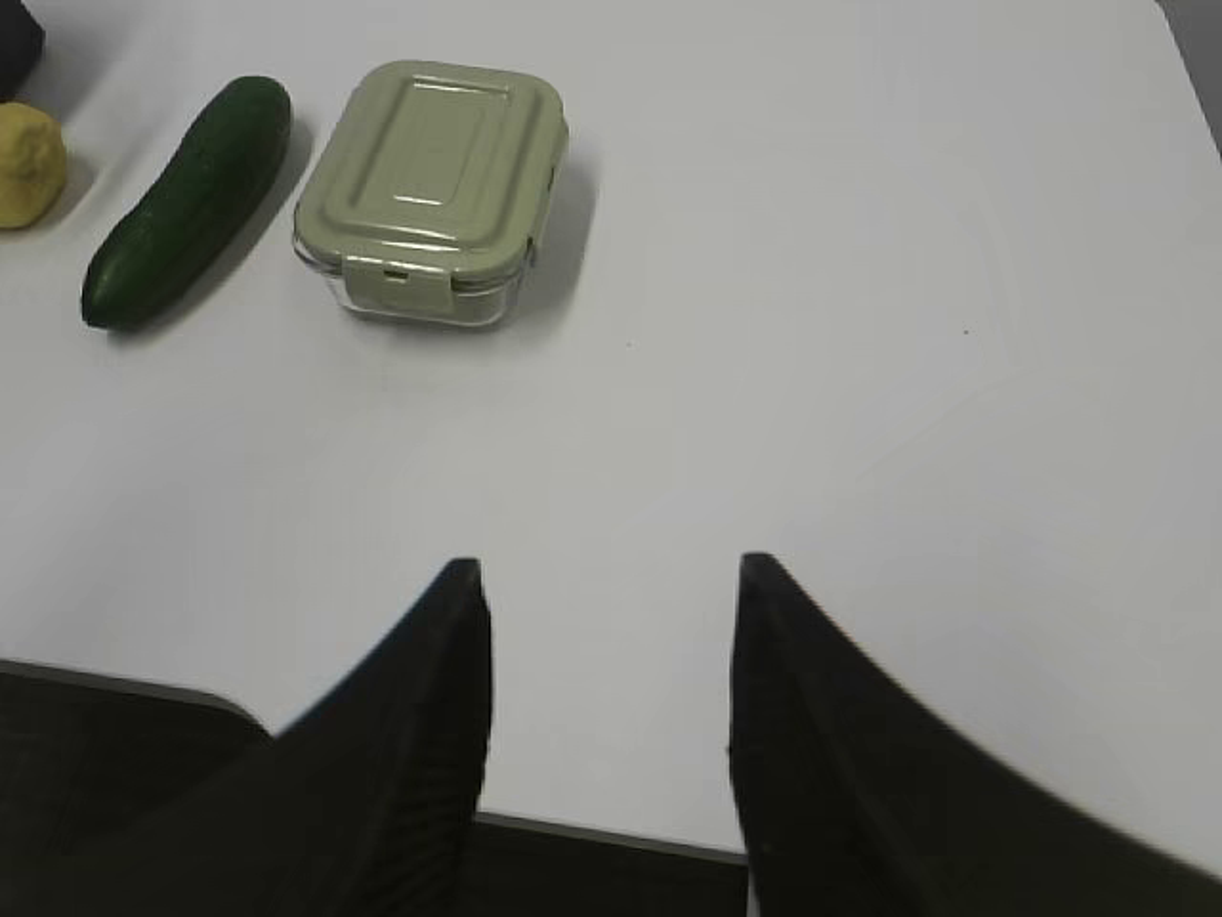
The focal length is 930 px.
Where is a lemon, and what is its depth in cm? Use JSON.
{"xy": [31, 144], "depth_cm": 45.1}
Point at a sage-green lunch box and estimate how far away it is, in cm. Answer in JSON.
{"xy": [422, 209], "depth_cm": 40.5}
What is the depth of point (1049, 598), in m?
0.373
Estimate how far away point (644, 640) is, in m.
0.356
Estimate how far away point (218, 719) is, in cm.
33.5
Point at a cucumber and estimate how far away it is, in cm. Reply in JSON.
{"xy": [218, 176], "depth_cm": 44.4}
